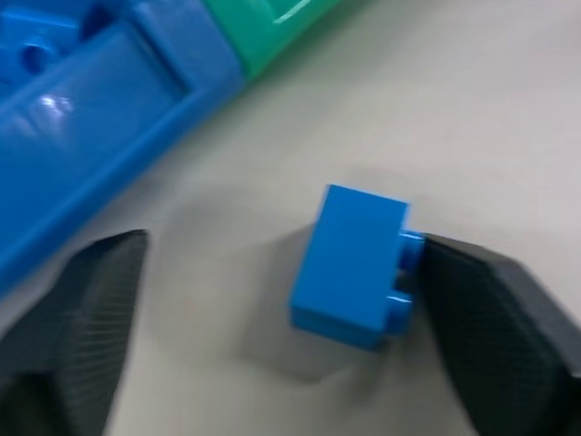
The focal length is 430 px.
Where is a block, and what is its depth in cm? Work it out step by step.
Location: (351, 264)
Endpoints: (340, 341), (377, 196)
Size in pixels = sqrt((377 - 340)^2 + (341 - 196)^2) = 150 px
Real size: about 3.3 cm
Depth = focal length * real size / size in pixels = 430 * 3.3 / 150 = 9.5 cm
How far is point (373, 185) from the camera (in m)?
0.113
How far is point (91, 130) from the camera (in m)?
0.078
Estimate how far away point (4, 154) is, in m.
0.073
